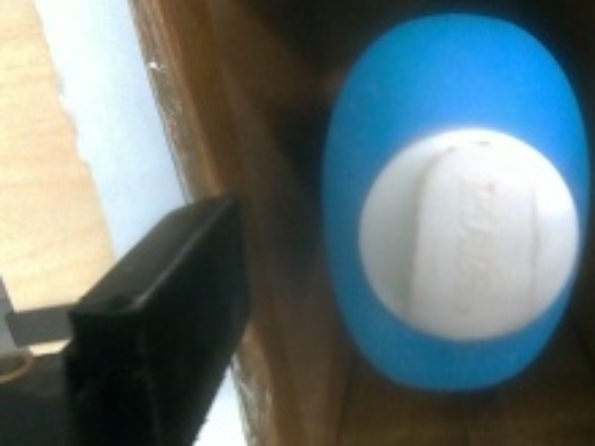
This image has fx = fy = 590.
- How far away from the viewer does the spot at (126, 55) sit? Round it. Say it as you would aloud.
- Twenty-nine centimetres
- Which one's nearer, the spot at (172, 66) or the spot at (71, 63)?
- The spot at (172, 66)
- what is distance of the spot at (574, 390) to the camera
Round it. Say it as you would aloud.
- Seventeen centimetres
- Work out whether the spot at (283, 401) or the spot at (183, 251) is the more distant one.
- The spot at (283, 401)
